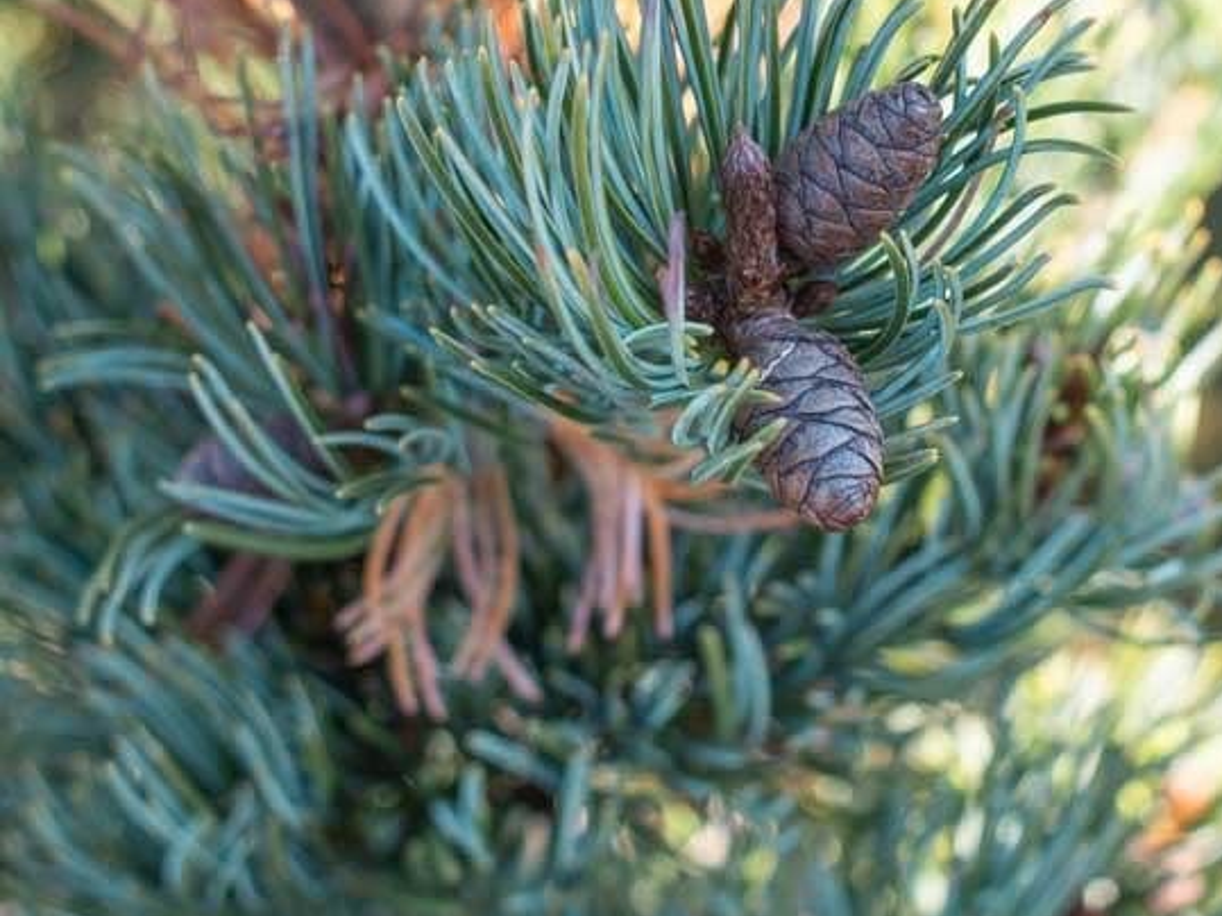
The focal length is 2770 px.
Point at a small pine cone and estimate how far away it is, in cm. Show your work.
Pixel: (815, 418)
Endpoints: (774, 311), (851, 524)
Apparent size = sqrt((851 - 774)^2 + (524 - 311)^2) = 226 px
Physical size: about 2.9 cm
Distance = focal length * physical size / apparent size = 2770 * 2.9 / 226 = 35.5 cm
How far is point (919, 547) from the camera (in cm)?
51.2
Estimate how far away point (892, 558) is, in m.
0.507
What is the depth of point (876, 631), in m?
0.500
